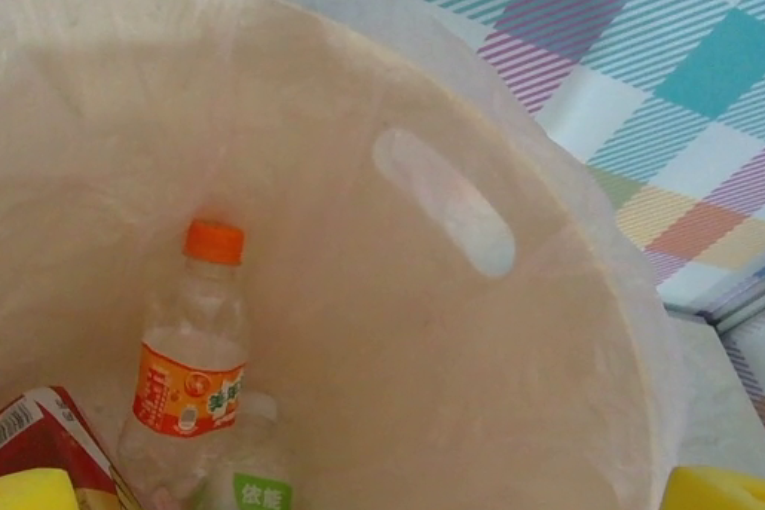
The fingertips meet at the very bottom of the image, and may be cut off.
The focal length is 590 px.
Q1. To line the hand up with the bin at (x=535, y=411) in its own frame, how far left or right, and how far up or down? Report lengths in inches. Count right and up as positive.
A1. [2.7, -3.0]

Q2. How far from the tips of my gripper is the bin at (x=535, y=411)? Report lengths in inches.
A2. 6.1

